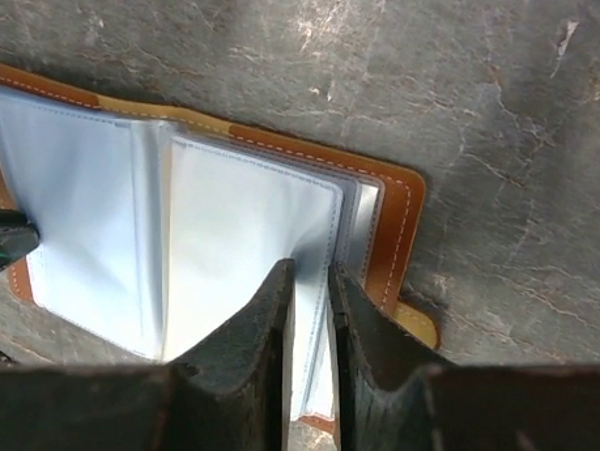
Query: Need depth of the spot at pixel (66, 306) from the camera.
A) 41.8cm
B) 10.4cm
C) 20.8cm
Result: C
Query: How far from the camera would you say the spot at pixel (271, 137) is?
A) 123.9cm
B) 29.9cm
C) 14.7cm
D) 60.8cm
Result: C
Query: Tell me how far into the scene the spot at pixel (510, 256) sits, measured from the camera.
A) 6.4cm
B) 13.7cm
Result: B
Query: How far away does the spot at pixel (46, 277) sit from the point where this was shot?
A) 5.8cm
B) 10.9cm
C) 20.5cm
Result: C
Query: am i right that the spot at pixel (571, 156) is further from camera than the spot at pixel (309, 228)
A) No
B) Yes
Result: A
